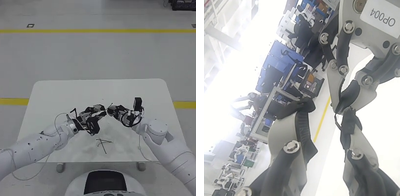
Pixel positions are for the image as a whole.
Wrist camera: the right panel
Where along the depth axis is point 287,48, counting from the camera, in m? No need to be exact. Approximately 4.5m.
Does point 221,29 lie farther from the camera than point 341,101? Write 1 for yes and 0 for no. 1
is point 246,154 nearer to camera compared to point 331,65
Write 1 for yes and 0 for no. 0
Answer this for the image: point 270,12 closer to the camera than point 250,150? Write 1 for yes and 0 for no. 0
